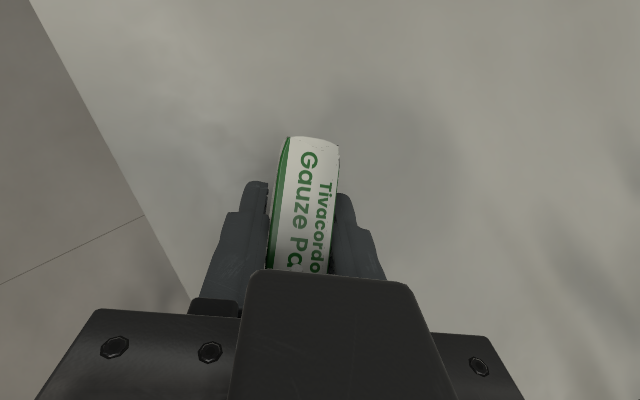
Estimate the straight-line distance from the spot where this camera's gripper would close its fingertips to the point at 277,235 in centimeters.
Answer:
4.3

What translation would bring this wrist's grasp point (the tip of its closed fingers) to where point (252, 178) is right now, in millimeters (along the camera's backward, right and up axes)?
(-71, -38, 21)

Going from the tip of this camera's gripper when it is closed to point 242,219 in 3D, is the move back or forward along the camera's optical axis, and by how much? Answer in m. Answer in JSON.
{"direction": "back", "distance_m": 0.041}

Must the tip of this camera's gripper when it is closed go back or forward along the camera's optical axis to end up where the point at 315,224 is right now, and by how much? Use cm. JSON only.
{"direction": "back", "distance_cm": 3.9}

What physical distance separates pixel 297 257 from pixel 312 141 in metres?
0.046

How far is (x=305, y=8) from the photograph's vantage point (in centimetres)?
24.5

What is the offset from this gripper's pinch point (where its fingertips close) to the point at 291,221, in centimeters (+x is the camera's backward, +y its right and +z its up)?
(4.1, 0.2, -0.3)

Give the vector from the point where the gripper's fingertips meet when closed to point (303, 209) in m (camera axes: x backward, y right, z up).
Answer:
(0.040, 0.006, 0.002)

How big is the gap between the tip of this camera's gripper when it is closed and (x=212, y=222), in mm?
92

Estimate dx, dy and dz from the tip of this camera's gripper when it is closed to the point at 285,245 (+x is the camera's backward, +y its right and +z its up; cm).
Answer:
(4.2, 0.0, -1.2)

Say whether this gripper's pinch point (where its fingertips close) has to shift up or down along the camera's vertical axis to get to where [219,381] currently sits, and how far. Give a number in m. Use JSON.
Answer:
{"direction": "down", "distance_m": 0.029}

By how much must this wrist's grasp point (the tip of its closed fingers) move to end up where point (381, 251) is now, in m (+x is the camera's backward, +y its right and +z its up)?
(-0.084, 0.061, -0.036)

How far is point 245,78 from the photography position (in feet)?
0.764

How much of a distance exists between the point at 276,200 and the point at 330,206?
0.070 ft

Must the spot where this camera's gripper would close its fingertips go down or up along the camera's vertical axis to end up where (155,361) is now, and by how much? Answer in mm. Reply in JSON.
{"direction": "down", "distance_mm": 26}

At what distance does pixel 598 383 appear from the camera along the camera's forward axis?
0.267 m

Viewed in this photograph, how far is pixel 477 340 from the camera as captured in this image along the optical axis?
0.078 meters

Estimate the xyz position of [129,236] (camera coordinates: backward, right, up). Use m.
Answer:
(-0.915, -0.573, -0.110)

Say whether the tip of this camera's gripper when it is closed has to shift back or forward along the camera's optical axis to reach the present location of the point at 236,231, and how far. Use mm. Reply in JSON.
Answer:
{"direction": "back", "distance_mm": 47}
